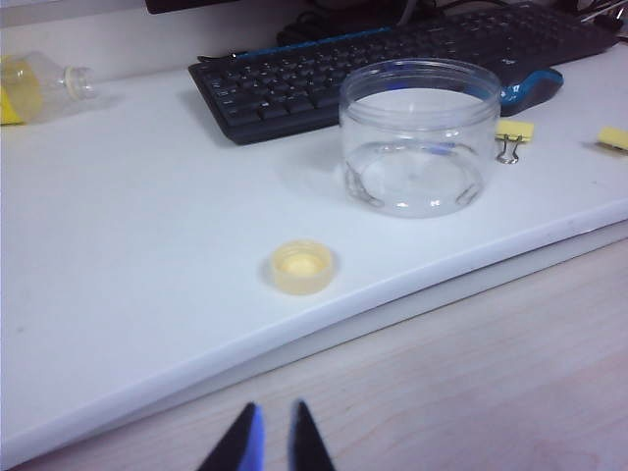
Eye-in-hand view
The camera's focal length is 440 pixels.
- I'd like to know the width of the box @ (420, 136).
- 9.6 cm
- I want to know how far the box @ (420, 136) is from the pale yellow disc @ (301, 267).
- 10.2 cm
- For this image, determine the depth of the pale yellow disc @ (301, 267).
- 24.1 cm
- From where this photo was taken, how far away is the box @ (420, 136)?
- 25.8 cm
